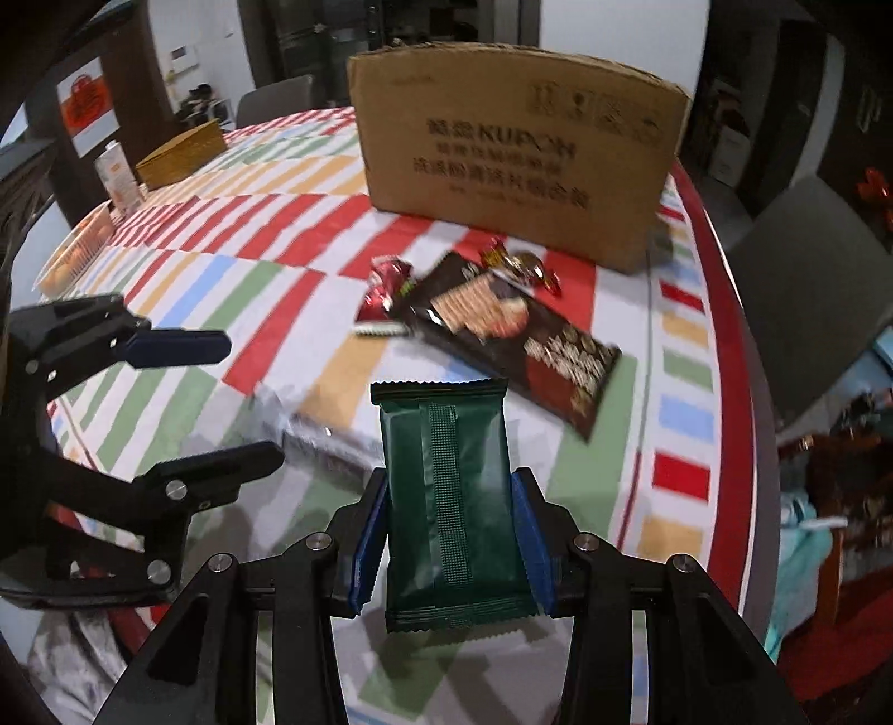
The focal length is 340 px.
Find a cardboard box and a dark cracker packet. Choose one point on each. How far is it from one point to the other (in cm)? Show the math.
Cardboard box: pixel (553, 149), depth: about 17.3 cm
Dark cracker packet: pixel (463, 308), depth: about 17.9 cm
Difference in the image plane: about 12.2 cm
Depth difference = 17.9 - 17.3 = 0.6 cm
Total distance = sqrt(difference in the image plane^2 + depth difference^2) = sqrt(12.2^2 + 0.6^2) = 12.2 cm
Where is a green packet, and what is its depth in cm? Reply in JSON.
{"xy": [454, 570], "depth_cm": 9.8}
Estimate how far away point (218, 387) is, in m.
0.192
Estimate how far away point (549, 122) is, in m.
0.158
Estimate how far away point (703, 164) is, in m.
2.183
